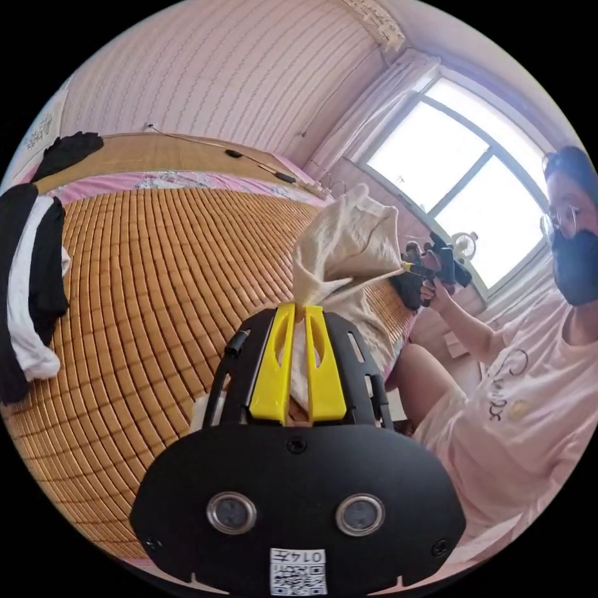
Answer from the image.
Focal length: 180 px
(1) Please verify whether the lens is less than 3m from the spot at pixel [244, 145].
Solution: yes
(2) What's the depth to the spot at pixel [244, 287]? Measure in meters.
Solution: 0.374m
